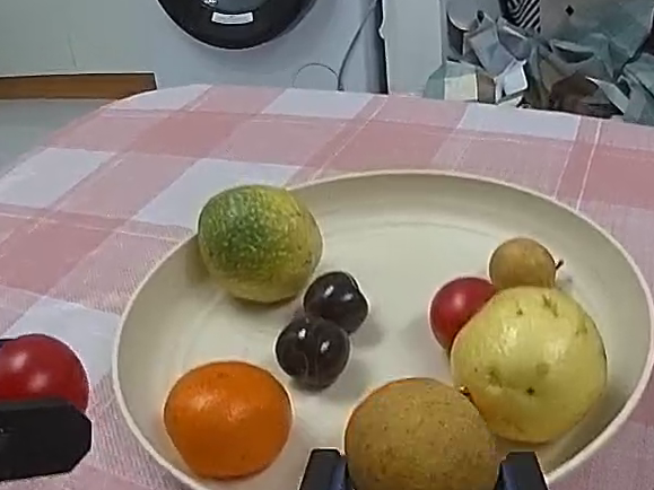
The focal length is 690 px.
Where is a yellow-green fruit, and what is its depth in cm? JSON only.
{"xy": [531, 364], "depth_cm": 18.6}
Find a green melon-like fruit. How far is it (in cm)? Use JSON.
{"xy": [256, 244], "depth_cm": 25.5}
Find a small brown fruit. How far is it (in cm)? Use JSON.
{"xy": [523, 264], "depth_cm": 25.9}
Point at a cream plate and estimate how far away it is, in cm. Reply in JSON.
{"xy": [599, 248], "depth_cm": 26.7}
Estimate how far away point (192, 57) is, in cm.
143.2
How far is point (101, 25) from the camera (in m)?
1.578
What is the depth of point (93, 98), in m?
1.747
